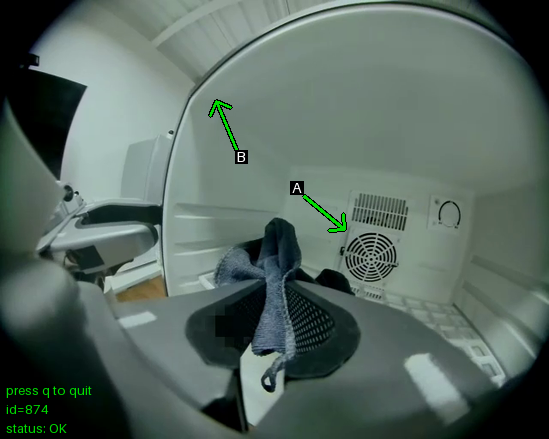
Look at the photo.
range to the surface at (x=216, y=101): 9.0 centimeters
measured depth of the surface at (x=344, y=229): 20.4 centimeters
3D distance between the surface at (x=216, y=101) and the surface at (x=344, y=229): 24.2 centimeters
